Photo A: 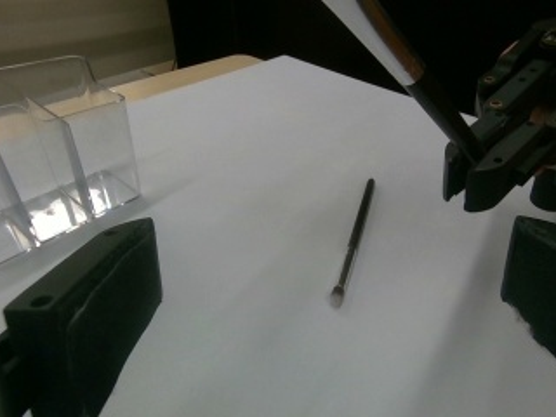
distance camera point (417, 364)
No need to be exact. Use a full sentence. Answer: Point (417, 364) has a depth from the camera of 21 centimetres.
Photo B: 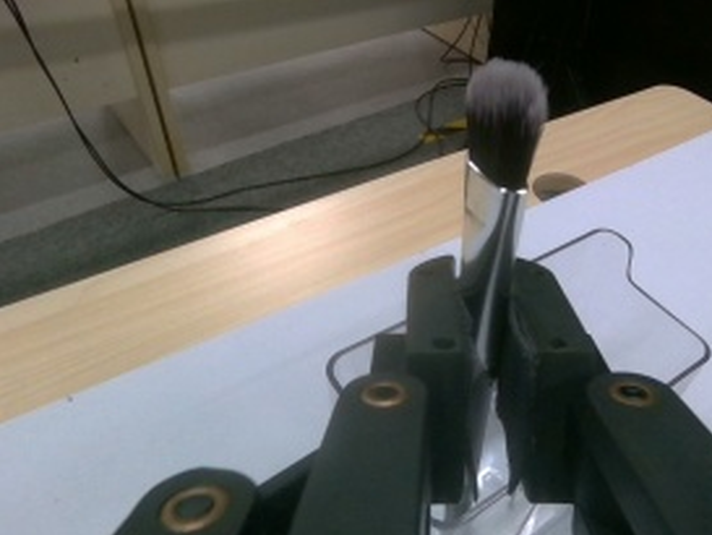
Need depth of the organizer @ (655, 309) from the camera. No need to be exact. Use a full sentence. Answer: The estimated depth of the organizer @ (655, 309) from the camera is 21 centimetres.
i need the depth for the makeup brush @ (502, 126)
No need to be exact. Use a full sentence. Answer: The camera depth at the makeup brush @ (502, 126) is 8 centimetres.
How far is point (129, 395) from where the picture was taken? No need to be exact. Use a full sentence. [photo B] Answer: In camera coordinates, point (129, 395) has a depth of 28 centimetres.
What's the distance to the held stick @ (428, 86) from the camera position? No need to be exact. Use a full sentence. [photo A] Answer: The estimated depth of the held stick @ (428, 86) from the camera is 10 centimetres.
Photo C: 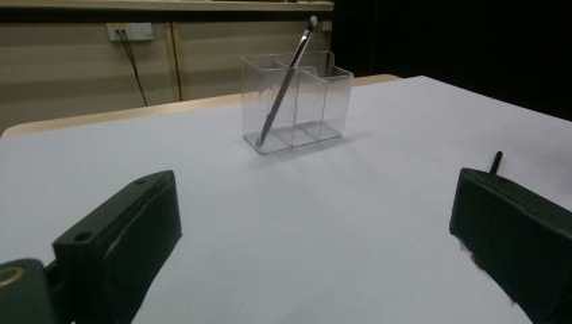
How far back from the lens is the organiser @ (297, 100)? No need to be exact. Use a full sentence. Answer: The organiser @ (297, 100) has a depth from the camera of 33 centimetres.
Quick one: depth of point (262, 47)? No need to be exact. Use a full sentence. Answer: From where the picture was taken, point (262, 47) is about 164 centimetres away.
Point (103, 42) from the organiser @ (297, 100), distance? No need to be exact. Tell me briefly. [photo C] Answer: Straight-line distance, point (103, 42) to the organiser @ (297, 100): 123 centimetres.
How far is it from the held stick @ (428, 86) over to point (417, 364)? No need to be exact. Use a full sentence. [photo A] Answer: A straight line from the held stick @ (428, 86) to point (417, 364) would be 17 centimetres long.
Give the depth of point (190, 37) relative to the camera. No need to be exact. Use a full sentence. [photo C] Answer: The estimated depth of point (190, 37) from the camera is 140 centimetres.
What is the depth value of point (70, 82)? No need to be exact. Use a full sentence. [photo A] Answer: The z-distance from the camera to point (70, 82) is 28 centimetres.
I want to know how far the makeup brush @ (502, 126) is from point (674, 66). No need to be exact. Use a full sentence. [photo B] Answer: The makeup brush @ (502, 126) and point (674, 66) sit about 132 centimetres from each other.
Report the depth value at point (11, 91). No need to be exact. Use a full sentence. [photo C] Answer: The distance from the camera to point (11, 91) is 110 centimetres.
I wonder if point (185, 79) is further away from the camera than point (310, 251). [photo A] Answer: yes
